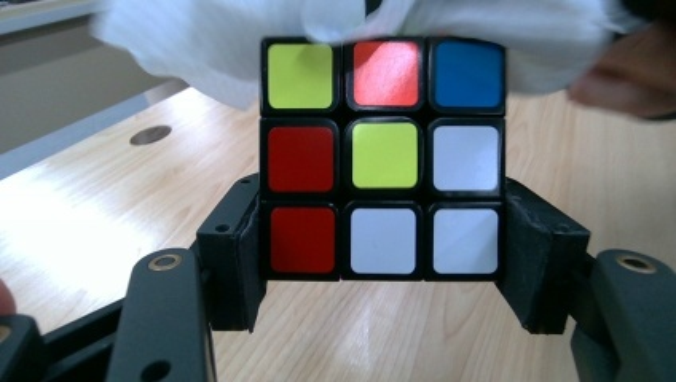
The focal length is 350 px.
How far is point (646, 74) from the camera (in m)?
0.122
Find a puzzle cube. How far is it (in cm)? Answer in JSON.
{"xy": [385, 158], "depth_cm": 8.3}
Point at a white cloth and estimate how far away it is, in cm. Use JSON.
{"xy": [510, 31], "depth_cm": 7.7}
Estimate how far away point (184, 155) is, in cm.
36.8
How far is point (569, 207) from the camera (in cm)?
24.4
